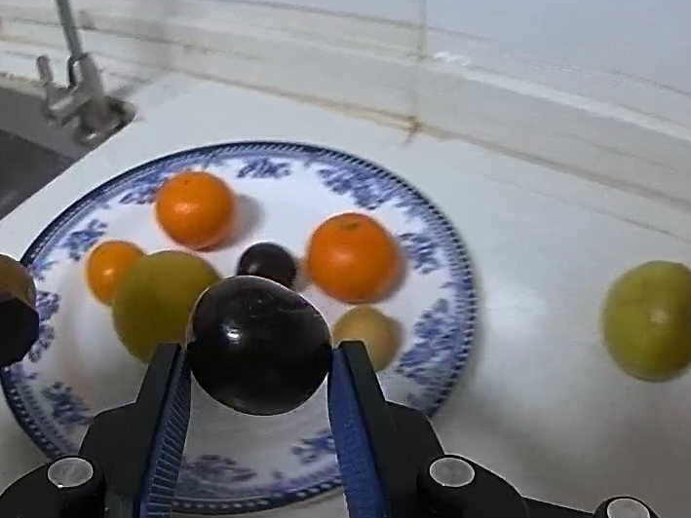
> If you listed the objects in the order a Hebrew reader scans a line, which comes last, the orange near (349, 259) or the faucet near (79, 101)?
the faucet
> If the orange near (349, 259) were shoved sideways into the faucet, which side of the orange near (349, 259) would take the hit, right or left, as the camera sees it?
left
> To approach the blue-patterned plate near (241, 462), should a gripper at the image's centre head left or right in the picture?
left
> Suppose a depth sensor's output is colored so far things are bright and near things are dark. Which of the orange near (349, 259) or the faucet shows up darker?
the orange
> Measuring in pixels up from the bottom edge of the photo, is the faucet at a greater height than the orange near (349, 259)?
yes
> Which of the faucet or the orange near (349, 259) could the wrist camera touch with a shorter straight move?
the orange
